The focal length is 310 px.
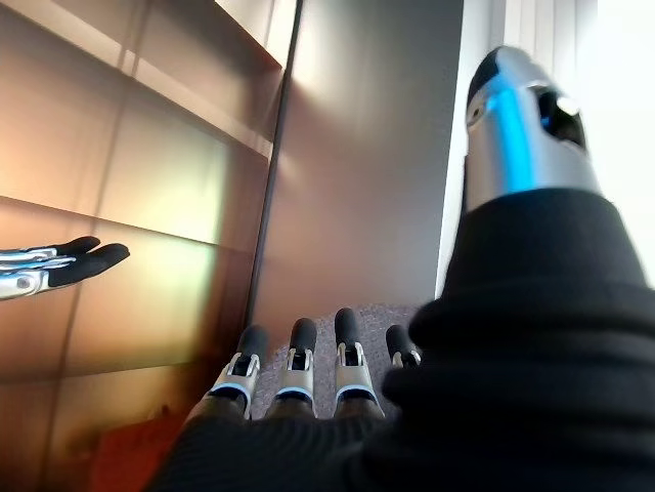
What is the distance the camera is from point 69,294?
0.826 metres

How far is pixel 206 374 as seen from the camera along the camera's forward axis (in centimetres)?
115.2
